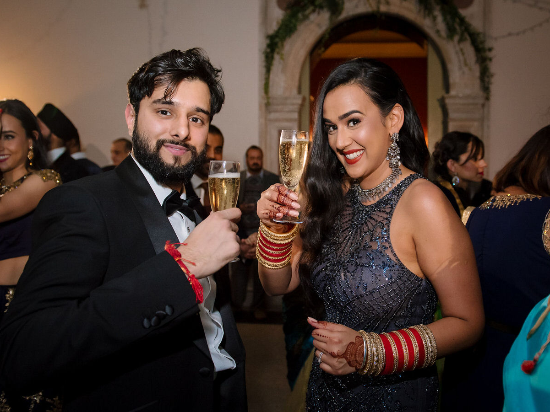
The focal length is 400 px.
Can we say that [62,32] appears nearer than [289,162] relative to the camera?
No

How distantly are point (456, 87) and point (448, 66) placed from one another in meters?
0.29

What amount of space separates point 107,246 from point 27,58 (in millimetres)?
6412

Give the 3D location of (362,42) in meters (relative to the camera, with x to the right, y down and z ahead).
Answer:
(2.16, -4.04, 9.91)

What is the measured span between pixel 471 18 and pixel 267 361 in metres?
4.98

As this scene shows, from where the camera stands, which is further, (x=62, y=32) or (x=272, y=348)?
(x=62, y=32)

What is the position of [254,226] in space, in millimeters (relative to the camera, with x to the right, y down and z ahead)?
(-237, 239, 4680)

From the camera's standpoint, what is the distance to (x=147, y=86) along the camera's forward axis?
4.26 ft

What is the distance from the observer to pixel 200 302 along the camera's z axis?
3.23ft

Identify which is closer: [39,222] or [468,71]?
[39,222]

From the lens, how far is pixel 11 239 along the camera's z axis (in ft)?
7.28

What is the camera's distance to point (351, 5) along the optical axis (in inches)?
212

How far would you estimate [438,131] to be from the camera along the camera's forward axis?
5.59 metres

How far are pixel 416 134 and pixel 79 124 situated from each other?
5585 millimetres

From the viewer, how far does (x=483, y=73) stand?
522 cm

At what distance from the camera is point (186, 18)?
18.8ft

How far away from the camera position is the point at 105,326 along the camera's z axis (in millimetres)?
889

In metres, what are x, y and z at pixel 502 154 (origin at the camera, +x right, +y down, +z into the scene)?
(3.01, -0.68, 5.30)

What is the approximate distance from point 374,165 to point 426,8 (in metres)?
4.77

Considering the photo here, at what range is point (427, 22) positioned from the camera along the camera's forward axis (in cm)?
533

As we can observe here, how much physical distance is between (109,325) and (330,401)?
94 centimetres

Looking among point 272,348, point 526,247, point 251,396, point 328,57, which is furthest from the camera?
point 328,57

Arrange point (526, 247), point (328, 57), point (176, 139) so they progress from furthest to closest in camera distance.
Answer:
point (328, 57) > point (526, 247) > point (176, 139)
